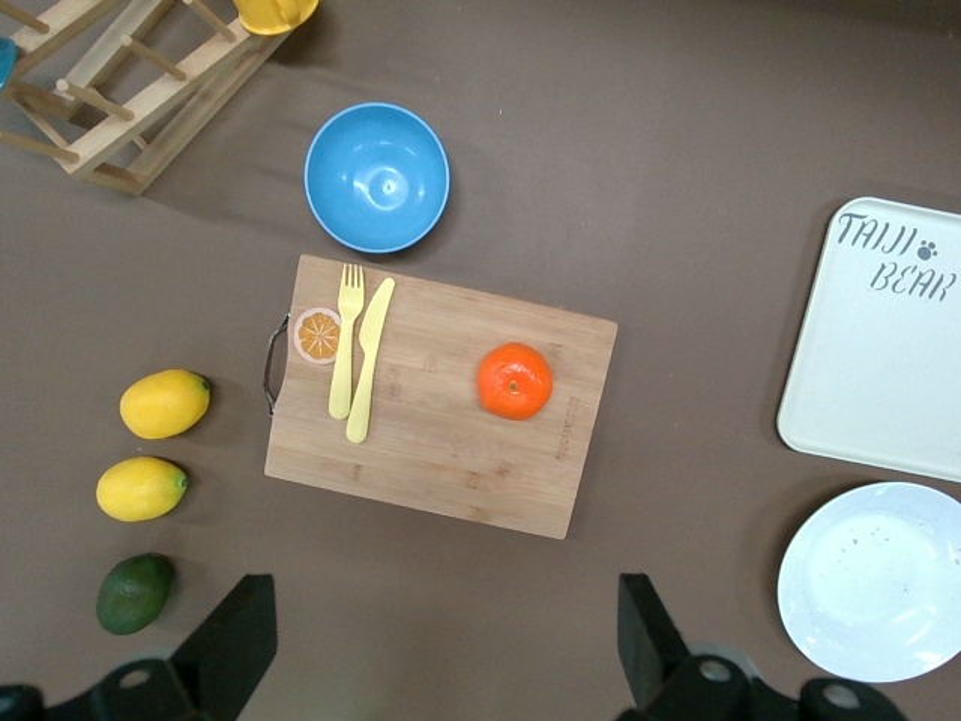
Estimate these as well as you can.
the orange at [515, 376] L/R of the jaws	right
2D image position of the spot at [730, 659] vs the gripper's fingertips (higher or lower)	lower
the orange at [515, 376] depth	543 mm
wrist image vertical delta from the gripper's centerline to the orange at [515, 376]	20 mm up
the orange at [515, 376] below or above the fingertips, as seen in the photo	above
